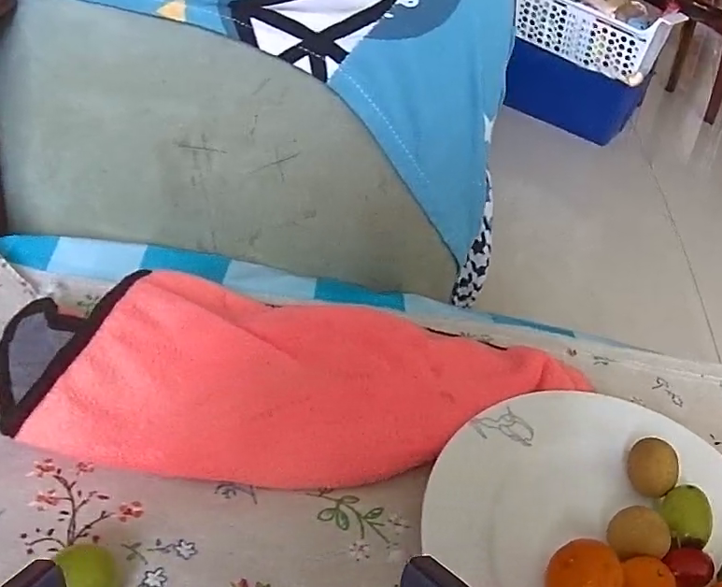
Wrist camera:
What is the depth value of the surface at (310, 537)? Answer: 28.0 cm
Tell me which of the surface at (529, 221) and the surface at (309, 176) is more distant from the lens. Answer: the surface at (529, 221)
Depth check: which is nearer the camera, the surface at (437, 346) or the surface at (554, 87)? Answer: the surface at (437, 346)
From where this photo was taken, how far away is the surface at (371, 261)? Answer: 44.8 cm
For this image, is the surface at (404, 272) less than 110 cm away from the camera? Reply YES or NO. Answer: YES
